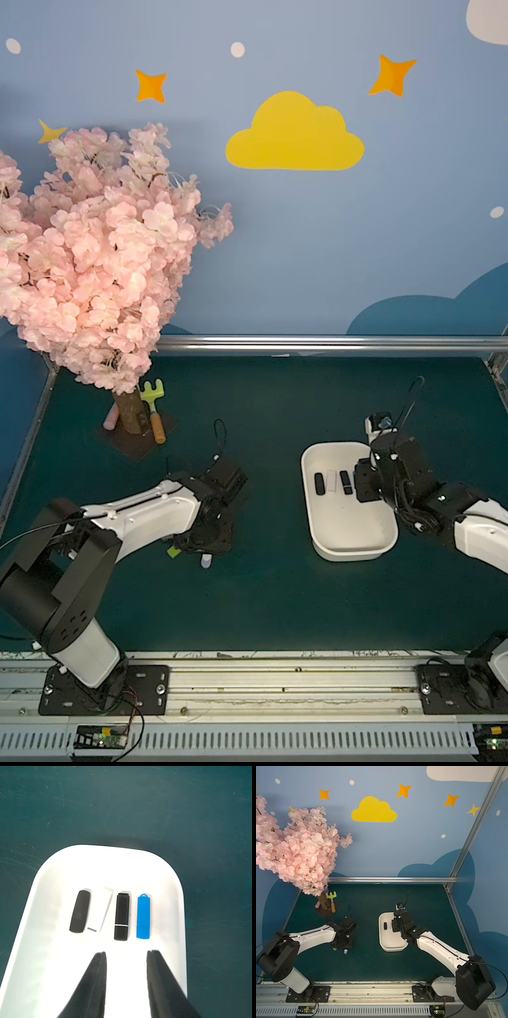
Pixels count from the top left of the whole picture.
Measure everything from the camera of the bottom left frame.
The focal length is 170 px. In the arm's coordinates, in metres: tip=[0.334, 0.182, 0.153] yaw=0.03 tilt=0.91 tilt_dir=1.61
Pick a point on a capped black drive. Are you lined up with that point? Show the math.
Capped black drive: at (121, 916)
Going straight down, the gripper lands at: (124, 961)
Error right in the picture ~ -0.004 m
Error up in the picture ~ 0.052 m
Picture right, in the arm's axes = (cos(yaw), sin(yaw)) = (cos(0.03), sin(0.03)) = (1.000, 0.030)
Picture up, in the arm's axes = (-sin(yaw), cos(yaw)) = (-0.030, 1.000)
Move = error right * picture right + error up * picture up = -0.004 * (1.000, 0.030) + 0.052 * (-0.030, 1.000) = (-0.006, 0.052) m
Target = tip + move = (0.334, 0.182) + (-0.006, 0.052) = (0.328, 0.234) m
Distance to move = sqrt((-0.006)**2 + 0.052**2) = 0.052 m
Lined up (within 0.02 m)? 0.052 >= 0.02, so no
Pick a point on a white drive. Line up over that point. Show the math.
White drive: at (99, 911)
Going straight down, the gripper lands at: (124, 961)
Error right in the picture ~ -0.035 m
Error up in the picture ~ 0.059 m
Picture right, in the arm's axes = (cos(yaw), sin(yaw)) = (cos(0.03), sin(0.03)) = (1.000, 0.030)
Picture up, in the arm's axes = (-sin(yaw), cos(yaw)) = (-0.030, 1.000)
Move = error right * picture right + error up * picture up = -0.035 * (1.000, 0.030) + 0.059 * (-0.030, 1.000) = (-0.037, 0.058) m
Target = tip + move = (0.334, 0.182) + (-0.037, 0.058) = (0.297, 0.240) m
Distance to move = sqrt((-0.037)**2 + 0.058**2) = 0.069 m
Lined up to begin with (within 0.02 m)? 0.069 >= 0.02, so no
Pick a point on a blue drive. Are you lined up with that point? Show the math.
Blue drive: at (143, 916)
Going straight down, the gripper lands at: (124, 961)
Error right in the picture ~ 0.026 m
Error up in the picture ~ 0.053 m
Picture right, in the arm's axes = (cos(yaw), sin(yaw)) = (cos(0.03), sin(0.03)) = (1.000, 0.030)
Picture up, in the arm's axes = (-sin(yaw), cos(yaw)) = (-0.030, 1.000)
Move = error right * picture right + error up * picture up = 0.026 * (1.000, 0.030) + 0.053 * (-0.030, 1.000) = (0.024, 0.054) m
Target = tip + move = (0.334, 0.182) + (0.024, 0.054) = (0.358, 0.236) m
Distance to move = sqrt(0.024**2 + 0.054**2) = 0.059 m
Lined up (within 0.02 m)? 0.059 >= 0.02, so no
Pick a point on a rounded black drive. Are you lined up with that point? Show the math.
Rounded black drive: at (79, 911)
Going straight down, the gripper lands at: (124, 961)
Error right in the picture ~ -0.061 m
Error up in the picture ~ 0.058 m
Picture right, in the arm's axes = (cos(yaw), sin(yaw)) = (cos(0.03), sin(0.03)) = (1.000, 0.030)
Picture up, in the arm's axes = (-sin(yaw), cos(yaw)) = (-0.030, 1.000)
Move = error right * picture right + error up * picture up = -0.061 * (1.000, 0.030) + 0.058 * (-0.030, 1.000) = (-0.063, 0.056) m
Target = tip + move = (0.334, 0.182) + (-0.063, 0.056) = (0.271, 0.238) m
Distance to move = sqrt((-0.063)**2 + 0.056**2) = 0.084 m
Lined up (within 0.02 m)? 0.084 >= 0.02, so no
